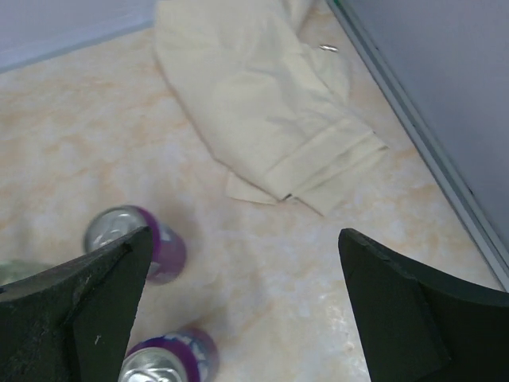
| sideways alignment to the purple can at column 114, row 223 | 4 in left |
